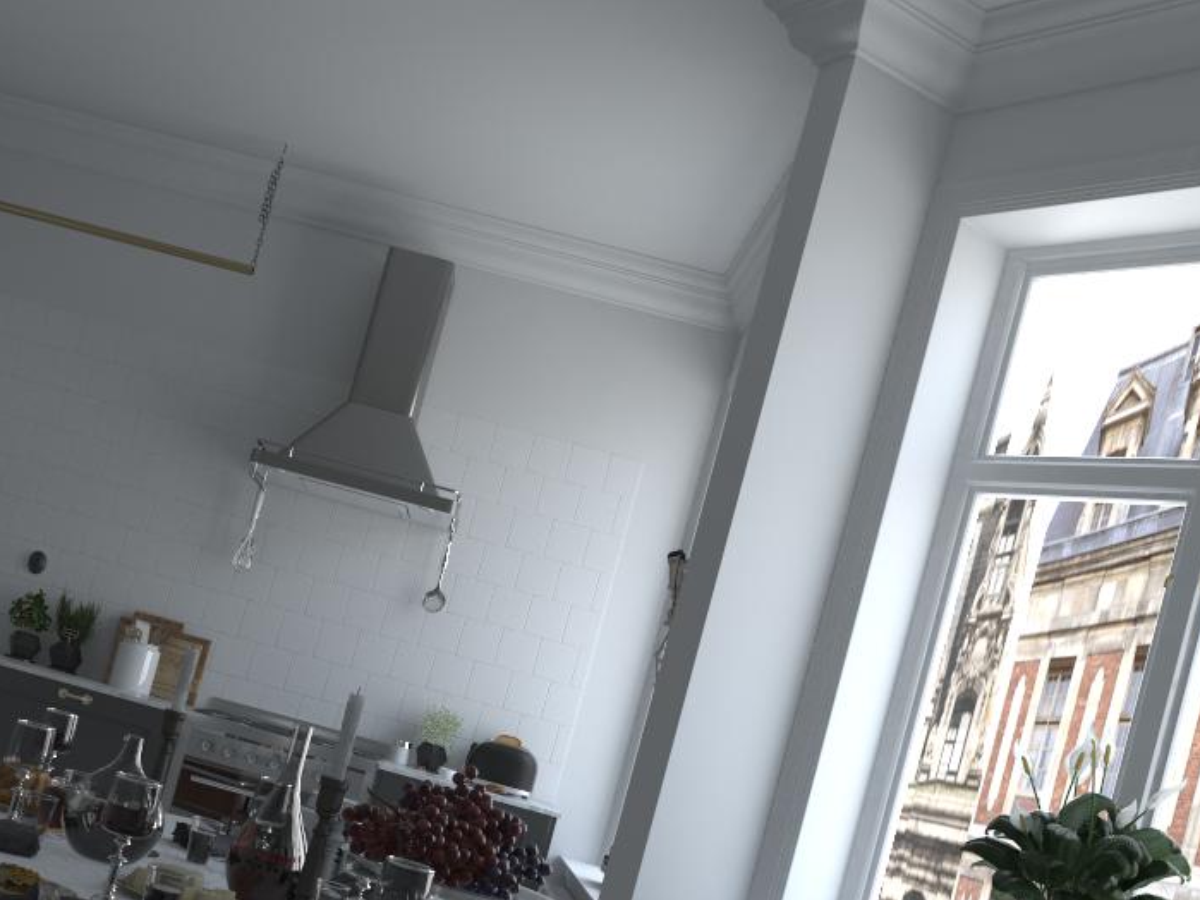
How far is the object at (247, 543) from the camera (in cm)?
643.5
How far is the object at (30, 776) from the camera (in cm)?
292.6
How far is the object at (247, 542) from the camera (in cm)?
640.1
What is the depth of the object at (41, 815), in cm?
284.8
